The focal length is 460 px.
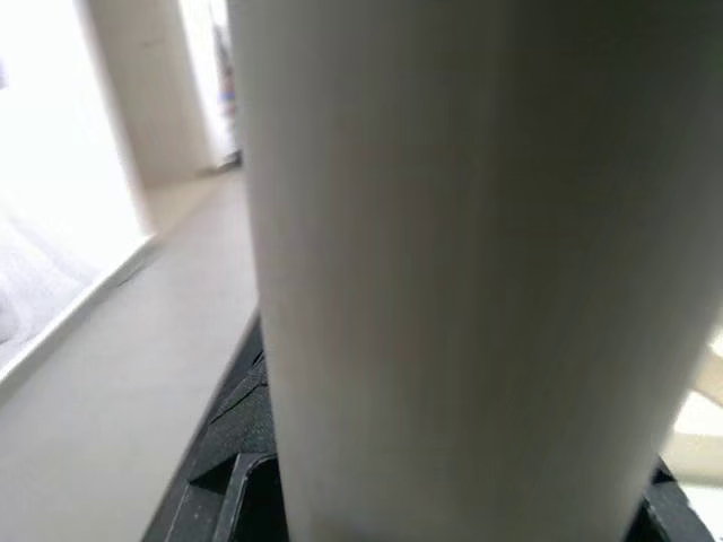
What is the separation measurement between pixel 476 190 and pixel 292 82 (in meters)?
0.02

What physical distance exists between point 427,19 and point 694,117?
24 mm

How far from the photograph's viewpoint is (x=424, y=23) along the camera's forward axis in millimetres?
37

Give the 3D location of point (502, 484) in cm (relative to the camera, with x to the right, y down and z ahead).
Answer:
(1.5, 2.3, 4.8)

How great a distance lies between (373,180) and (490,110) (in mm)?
11

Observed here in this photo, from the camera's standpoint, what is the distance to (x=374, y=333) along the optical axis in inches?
1.68

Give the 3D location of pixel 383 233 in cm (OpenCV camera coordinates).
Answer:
(0.2, -0.3, 4.1)

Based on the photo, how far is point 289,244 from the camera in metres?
0.04

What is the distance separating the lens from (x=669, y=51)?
36mm

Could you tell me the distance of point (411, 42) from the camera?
38 millimetres

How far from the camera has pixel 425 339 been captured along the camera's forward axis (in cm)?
4.2

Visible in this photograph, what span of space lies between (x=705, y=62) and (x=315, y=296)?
39 millimetres

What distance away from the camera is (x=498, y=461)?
0.05 meters

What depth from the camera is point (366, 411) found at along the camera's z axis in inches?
1.80

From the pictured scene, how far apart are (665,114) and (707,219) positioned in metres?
0.01

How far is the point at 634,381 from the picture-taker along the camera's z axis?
43mm

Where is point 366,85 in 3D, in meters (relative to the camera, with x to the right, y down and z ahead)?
(0.000, -0.016, 0.039)

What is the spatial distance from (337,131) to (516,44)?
0.053 feet
